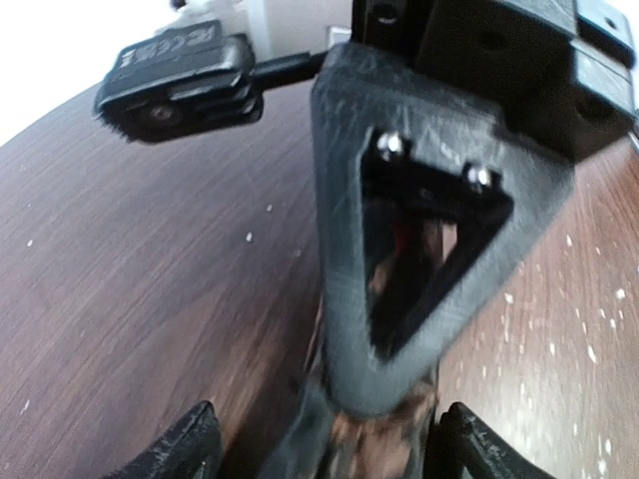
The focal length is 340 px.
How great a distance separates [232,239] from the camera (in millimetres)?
152

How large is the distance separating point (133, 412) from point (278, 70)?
0.124 meters

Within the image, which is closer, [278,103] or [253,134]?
[253,134]

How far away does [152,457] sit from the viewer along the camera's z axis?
5.9cm

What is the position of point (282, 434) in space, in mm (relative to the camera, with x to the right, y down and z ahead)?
(-14, 58, 95)

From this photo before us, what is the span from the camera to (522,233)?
0.067 meters

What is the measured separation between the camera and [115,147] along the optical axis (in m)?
0.228

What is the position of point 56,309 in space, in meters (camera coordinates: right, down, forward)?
(-0.131, 0.029, 0.124)

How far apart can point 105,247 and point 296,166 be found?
4.62 inches

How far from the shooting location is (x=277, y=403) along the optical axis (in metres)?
0.102

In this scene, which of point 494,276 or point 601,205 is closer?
point 494,276

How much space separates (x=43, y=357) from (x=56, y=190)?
14.8cm

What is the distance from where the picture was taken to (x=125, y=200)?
0.582 ft

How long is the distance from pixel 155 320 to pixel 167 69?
3.73 inches

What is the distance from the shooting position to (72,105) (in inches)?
13.09

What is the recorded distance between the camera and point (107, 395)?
9.9 cm

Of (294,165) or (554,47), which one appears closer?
(554,47)

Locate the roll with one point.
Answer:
(394, 444)
